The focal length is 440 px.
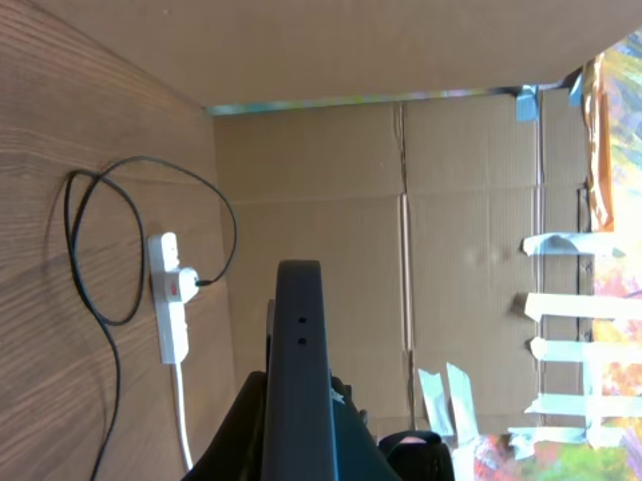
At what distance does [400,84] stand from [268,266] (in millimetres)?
500

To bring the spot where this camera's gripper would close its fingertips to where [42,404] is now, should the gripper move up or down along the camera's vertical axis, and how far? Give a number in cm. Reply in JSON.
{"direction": "down", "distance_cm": 12.4}

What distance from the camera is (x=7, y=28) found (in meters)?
0.384

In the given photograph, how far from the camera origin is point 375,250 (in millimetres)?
1026

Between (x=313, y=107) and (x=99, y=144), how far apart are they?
1.875 feet

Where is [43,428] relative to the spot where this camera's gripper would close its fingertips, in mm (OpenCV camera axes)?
(-262, 147, 307)

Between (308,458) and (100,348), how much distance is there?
1.703 feet

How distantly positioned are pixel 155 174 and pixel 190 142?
19.5 centimetres

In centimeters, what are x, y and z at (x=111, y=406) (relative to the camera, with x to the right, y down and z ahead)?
(-25.9, 20.6, 52.2)

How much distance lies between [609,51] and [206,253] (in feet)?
3.202

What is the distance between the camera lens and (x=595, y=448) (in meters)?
1.057

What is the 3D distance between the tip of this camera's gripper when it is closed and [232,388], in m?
1.027

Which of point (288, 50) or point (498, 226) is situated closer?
point (288, 50)

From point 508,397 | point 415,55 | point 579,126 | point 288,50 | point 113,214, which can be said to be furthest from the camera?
point 508,397

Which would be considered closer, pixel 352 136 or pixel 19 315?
pixel 19 315

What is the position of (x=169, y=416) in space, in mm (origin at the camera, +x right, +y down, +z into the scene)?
(-244, 282, 683)

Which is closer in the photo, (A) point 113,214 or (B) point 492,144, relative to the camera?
(A) point 113,214

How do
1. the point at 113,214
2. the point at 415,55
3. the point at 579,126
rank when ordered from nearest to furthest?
the point at 113,214 < the point at 415,55 < the point at 579,126

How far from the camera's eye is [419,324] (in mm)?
1039

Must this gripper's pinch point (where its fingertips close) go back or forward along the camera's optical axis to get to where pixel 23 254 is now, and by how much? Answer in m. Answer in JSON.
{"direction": "forward", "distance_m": 0.294}

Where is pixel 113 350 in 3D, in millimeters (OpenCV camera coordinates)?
(-261, 138, 532)

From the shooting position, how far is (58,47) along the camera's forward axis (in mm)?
457

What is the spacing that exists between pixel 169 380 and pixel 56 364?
289 millimetres

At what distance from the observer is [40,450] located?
397 millimetres

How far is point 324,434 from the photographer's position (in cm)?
7.1

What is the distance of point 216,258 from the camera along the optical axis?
0.975 metres

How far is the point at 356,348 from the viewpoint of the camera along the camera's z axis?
1.051 meters
